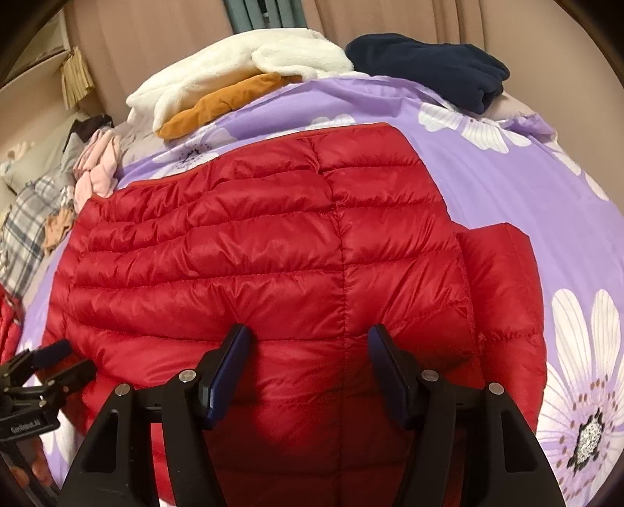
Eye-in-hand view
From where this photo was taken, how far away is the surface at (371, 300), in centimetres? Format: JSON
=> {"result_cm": 10.6}
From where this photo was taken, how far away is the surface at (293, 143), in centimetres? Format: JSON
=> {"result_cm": 14.2}
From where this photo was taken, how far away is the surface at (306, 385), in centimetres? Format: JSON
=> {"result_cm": 9.7}
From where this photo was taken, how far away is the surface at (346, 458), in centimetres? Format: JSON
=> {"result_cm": 8.0}
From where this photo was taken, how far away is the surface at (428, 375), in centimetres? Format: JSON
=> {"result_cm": 7.2}
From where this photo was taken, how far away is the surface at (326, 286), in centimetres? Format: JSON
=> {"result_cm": 10.7}
